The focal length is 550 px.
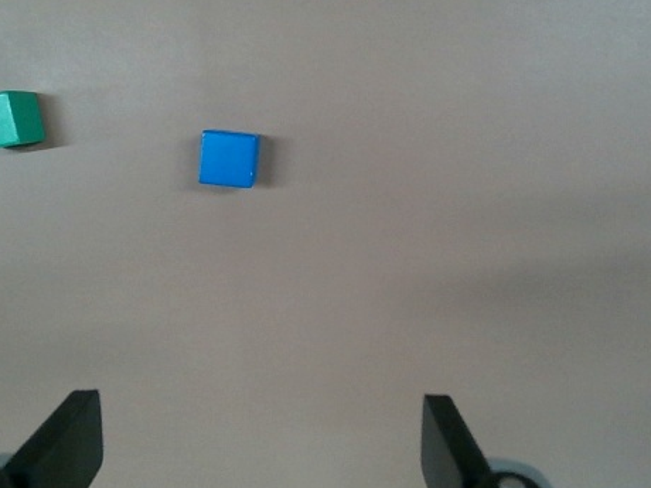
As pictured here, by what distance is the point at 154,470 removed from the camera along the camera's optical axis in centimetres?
62.5

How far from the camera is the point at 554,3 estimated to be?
0.51m

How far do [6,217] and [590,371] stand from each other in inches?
25.11

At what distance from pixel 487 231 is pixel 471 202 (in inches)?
1.33

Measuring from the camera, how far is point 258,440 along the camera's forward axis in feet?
2.02

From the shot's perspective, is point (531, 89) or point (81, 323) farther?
point (81, 323)

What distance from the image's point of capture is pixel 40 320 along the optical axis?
58.3 cm

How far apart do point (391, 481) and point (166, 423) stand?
0.26 m

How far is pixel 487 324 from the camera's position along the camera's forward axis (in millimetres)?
587

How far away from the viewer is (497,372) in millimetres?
600

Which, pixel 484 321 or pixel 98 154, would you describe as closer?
pixel 98 154

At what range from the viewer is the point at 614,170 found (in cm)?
55.0

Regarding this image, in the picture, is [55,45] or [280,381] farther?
[280,381]

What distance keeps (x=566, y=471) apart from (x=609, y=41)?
45.8 centimetres

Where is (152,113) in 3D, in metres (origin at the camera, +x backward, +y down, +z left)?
(-0.533, -0.130, 0.173)

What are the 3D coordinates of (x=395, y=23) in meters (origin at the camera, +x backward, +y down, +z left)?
(-0.514, -0.212, -0.067)

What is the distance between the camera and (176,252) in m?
0.57

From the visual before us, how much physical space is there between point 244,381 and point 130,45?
14.44 inches

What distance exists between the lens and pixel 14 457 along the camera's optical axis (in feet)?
0.38

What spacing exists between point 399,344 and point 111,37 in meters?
0.43

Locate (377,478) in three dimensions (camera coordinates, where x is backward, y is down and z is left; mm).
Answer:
(-629, 261, -57)
